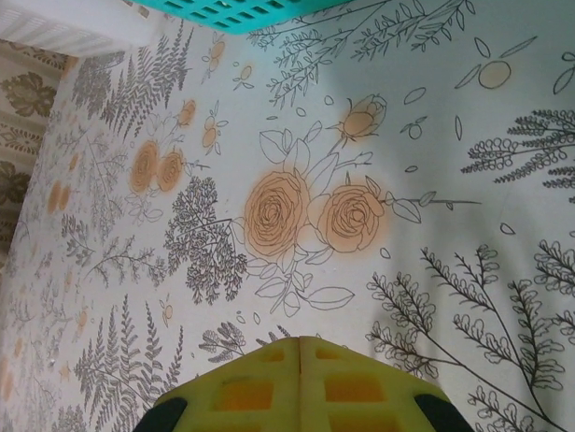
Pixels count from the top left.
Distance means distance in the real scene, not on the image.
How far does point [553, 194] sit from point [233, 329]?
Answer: 13.2 cm
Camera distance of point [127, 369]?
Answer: 22.3 cm
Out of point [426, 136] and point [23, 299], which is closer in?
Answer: point [426, 136]
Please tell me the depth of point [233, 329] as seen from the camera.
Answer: 16.6 cm
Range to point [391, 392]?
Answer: 6.4 cm
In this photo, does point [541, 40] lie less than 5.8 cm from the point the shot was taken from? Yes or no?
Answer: no
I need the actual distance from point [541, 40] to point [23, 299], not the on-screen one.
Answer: 50.2 cm
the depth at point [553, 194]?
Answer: 9.3 cm
